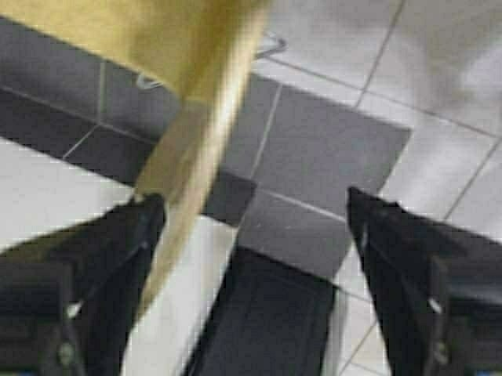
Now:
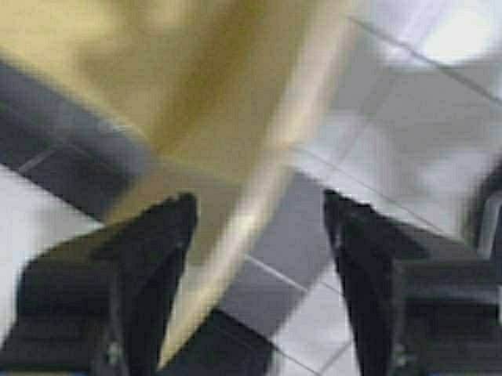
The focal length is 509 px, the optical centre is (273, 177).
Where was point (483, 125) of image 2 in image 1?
out of view
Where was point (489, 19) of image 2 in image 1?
out of view
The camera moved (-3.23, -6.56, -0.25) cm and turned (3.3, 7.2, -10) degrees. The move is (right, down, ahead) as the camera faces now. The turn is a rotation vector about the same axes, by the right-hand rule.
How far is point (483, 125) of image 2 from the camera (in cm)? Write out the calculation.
In image 1: out of view, so can't triangulate
Depth ≈ 92.0 cm
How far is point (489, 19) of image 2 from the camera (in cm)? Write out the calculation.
In image 1: out of view, so can't triangulate
Depth ≈ 84.1 cm
